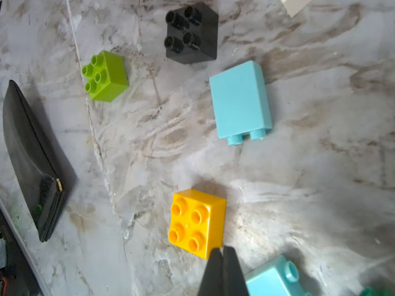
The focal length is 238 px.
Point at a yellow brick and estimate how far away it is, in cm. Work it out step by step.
Location: (197, 223)
Edge pixels: (170, 221), (223, 226)
Apparent span = √((223 - 170)² + (226 - 221)²) = 53 px
Real span ≈ 3.6 cm
Depth = focal length × real span / apparent span = 238 × 3.6 / 53 = 16.2 cm
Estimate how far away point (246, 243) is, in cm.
15.2
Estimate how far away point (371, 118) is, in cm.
12.1
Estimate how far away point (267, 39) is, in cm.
15.2
